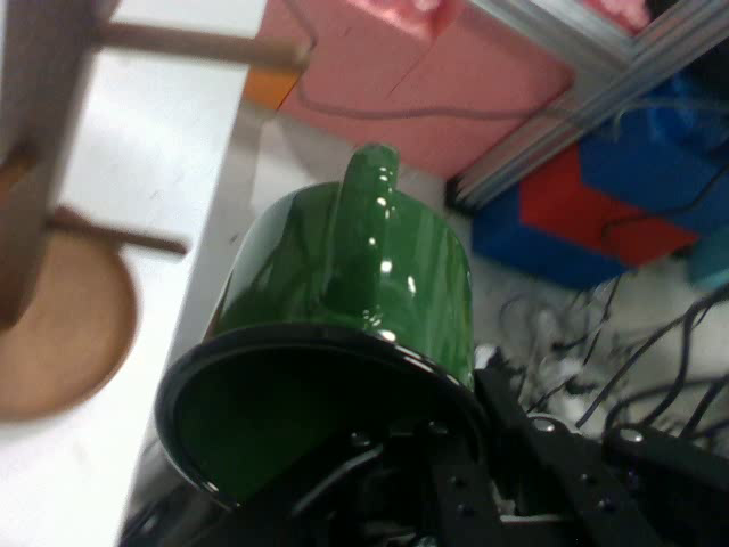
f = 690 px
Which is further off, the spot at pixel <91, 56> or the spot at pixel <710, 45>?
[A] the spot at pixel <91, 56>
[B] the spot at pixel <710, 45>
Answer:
B
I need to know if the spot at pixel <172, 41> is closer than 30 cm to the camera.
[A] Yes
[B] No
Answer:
A
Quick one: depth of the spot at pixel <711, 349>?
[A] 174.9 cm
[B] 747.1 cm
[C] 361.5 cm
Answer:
A
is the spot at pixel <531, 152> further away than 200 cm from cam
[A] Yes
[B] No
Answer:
B
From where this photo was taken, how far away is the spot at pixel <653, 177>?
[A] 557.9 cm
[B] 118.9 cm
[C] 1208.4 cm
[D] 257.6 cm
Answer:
B
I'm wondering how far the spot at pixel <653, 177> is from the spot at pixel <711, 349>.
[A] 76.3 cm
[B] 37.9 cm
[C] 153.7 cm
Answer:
A
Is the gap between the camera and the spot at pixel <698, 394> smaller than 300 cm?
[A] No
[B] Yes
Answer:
B
